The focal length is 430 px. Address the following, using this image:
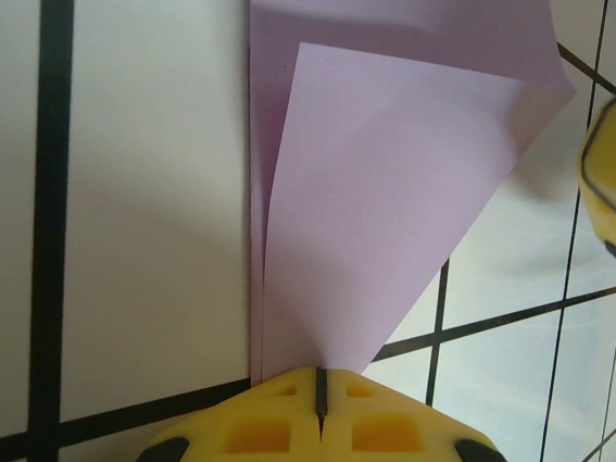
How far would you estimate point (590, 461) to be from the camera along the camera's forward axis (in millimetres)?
250

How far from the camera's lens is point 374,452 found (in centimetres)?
6.1

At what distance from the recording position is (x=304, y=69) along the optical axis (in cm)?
8.4

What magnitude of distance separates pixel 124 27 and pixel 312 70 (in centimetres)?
3.6

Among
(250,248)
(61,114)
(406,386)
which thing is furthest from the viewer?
(406,386)

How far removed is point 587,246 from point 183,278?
19.9cm

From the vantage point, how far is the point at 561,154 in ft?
0.552

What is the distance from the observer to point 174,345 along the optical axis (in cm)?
7.4

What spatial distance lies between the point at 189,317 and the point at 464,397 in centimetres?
10.7

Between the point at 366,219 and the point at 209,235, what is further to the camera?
the point at 366,219

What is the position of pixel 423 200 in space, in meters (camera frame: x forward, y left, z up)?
(0.110, -0.030, 0.008)

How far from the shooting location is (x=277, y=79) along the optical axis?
8.1cm

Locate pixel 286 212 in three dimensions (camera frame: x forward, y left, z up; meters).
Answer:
(0.086, 0.004, 0.004)

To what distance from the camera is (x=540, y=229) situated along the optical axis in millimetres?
164

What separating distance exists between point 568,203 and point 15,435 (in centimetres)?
19.7

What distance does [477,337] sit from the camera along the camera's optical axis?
14.3cm

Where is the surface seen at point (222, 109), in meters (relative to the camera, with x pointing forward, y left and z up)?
(0.075, 0.015, 0.021)

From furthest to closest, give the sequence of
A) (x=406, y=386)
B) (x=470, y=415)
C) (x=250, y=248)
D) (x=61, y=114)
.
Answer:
(x=470, y=415)
(x=406, y=386)
(x=250, y=248)
(x=61, y=114)

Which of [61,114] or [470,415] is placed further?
[470,415]

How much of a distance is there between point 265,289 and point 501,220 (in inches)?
3.75

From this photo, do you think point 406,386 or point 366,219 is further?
point 406,386

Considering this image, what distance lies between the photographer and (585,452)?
0.792 feet

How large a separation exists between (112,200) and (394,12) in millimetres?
76
